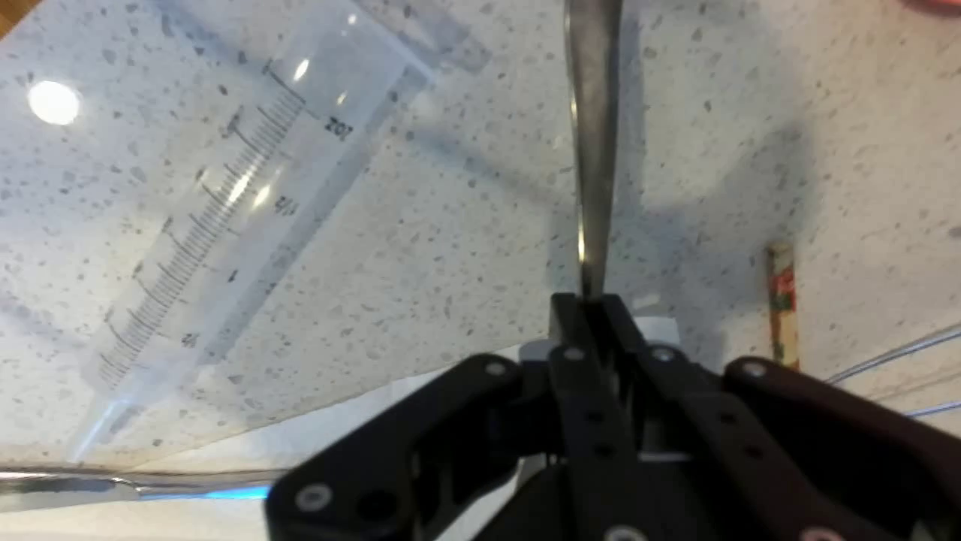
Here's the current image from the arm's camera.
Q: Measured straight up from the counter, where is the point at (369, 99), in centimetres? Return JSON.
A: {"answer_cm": 2}
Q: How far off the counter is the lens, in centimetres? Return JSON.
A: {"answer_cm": 18}
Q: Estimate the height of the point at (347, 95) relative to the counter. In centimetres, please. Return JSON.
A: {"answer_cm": 3}
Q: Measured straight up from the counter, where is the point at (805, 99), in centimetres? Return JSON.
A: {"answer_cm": 0}
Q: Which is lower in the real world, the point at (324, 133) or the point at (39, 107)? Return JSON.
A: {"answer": "point at (39, 107)"}
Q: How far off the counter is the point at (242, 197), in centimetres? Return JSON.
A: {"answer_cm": 3}
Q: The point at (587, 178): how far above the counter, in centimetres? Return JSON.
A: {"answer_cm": 3}
